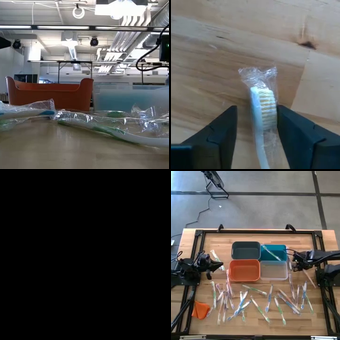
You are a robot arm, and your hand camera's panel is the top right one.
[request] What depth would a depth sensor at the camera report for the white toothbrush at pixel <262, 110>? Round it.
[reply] ~10 cm
